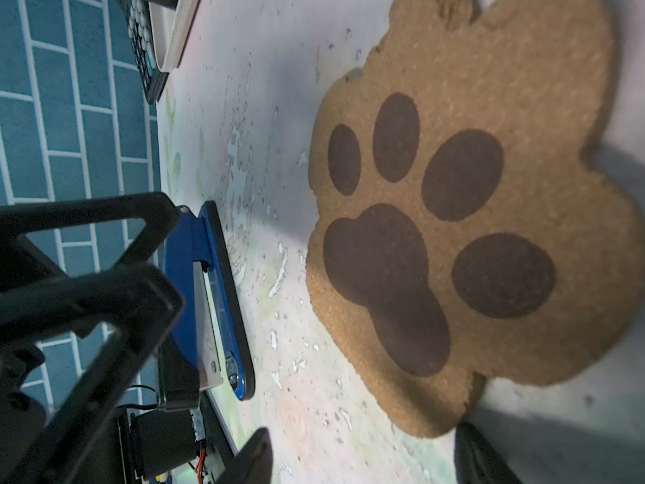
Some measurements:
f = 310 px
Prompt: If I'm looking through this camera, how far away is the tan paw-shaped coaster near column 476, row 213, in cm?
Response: 7.7

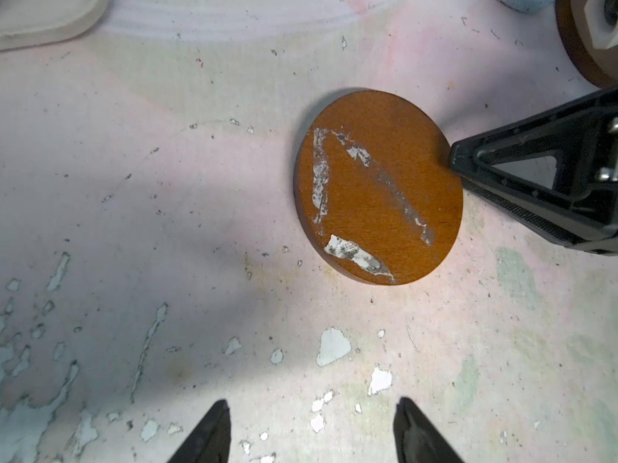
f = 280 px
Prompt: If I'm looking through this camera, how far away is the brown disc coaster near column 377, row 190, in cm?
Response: 16.5

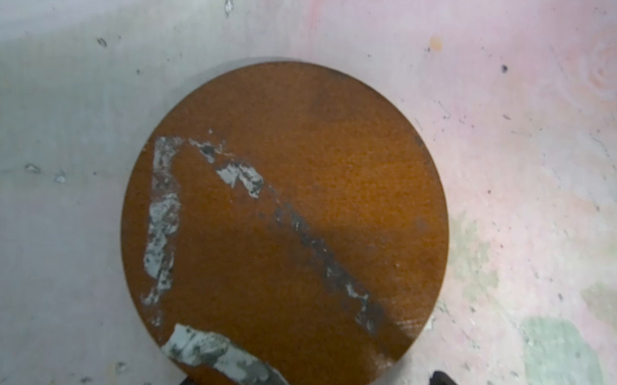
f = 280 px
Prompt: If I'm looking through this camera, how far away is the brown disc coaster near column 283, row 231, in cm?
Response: 9.6

